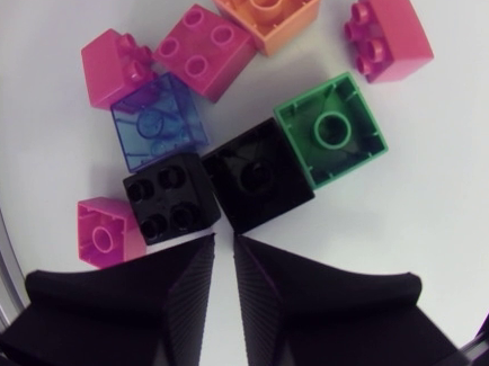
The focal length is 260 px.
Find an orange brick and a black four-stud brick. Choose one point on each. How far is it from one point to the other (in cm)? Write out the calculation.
Orange brick: pixel (265, 3), depth ≈ 9.0 cm
Black four-stud brick: pixel (169, 197), depth ≈ 9.9 cm
Gap across the image ≈ 8.9 cm
Depth gap = 9.9 − 9.0 = 0.9 cm
Total distance = √(gap across the image² + depth gap²) = √(8.9² + 0.9²) = 8.9 cm
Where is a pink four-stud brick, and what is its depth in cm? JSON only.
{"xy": [204, 51], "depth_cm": 9.2}
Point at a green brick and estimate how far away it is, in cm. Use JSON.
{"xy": [330, 130], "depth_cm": 9.2}
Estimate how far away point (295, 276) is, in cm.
6.4
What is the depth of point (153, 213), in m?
0.101
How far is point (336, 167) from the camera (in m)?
0.089
